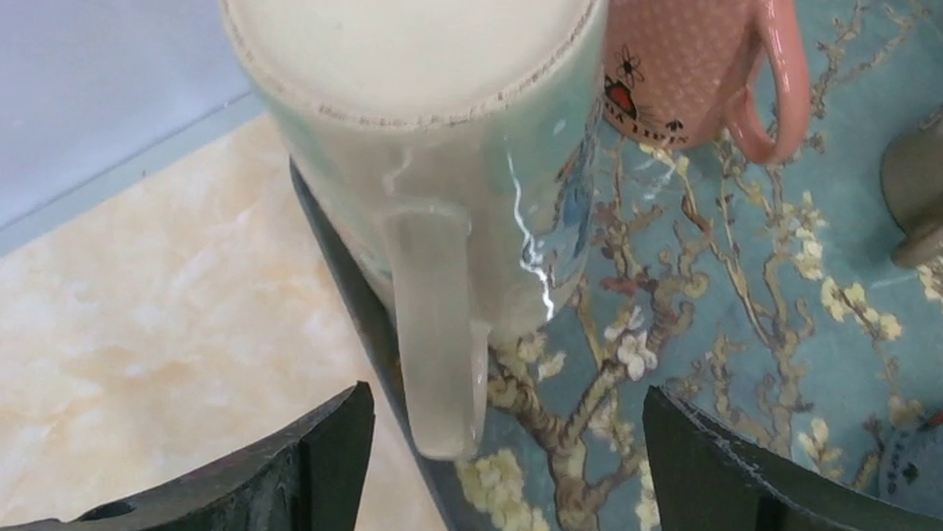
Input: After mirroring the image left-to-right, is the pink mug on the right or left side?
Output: Left.
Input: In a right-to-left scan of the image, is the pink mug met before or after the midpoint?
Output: Before.
